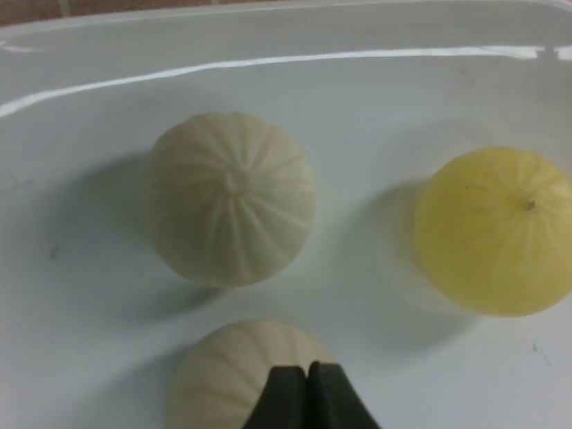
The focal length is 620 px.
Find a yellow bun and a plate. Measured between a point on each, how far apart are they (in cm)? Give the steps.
Yellow bun: pixel (503, 232), depth ≈ 18.0 cm
Plate: pixel (6, 280), depth ≈ 18.8 cm
Offset in the image plane ≈ 14.7 cm
Depth offset = 18.8 - 18.0 = 0.8 cm
Distance = sqrt(offset in the image plane^2 + depth offset^2) = sqrt(14.7^2 + 0.8^2) = 14.7 cm
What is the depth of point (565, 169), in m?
0.236
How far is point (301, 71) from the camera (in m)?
0.213
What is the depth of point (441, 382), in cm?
21.7
